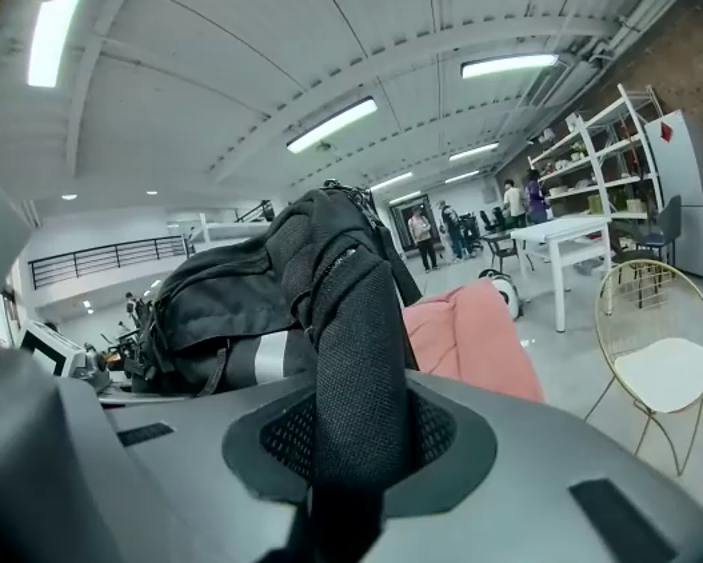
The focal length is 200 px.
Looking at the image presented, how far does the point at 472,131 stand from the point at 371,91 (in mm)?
2932

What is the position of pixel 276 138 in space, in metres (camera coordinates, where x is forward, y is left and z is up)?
(2.422, 1.094, 2.024)

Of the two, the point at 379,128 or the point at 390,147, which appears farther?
the point at 390,147

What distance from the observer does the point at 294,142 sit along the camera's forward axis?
2.136m

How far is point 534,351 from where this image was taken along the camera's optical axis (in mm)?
1164

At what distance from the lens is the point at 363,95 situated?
6.460ft

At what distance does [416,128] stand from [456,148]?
199.4 cm

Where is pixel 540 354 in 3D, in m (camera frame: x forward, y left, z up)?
(1.102, -1.392, -0.562)

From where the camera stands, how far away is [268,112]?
6.088 feet

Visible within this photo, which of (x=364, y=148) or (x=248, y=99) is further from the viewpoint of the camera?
(x=364, y=148)

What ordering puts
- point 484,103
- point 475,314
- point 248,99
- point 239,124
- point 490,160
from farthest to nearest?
point 490,160, point 484,103, point 239,124, point 248,99, point 475,314

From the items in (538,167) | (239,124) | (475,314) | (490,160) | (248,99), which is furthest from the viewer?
(490,160)

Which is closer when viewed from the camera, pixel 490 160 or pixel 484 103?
pixel 484 103

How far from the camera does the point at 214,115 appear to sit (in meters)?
1.562

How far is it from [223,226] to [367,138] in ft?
9.021

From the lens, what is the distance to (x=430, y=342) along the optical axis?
535 mm

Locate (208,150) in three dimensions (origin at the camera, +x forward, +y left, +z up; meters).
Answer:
(2.080, 1.920, 1.704)

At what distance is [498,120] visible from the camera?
287.5 centimetres

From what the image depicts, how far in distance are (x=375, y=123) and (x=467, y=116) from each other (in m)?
1.849

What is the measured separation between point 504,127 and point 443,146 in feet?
4.986

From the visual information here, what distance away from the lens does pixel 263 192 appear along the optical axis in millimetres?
3734

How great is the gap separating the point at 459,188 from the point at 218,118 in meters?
5.963

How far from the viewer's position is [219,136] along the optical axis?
1930mm
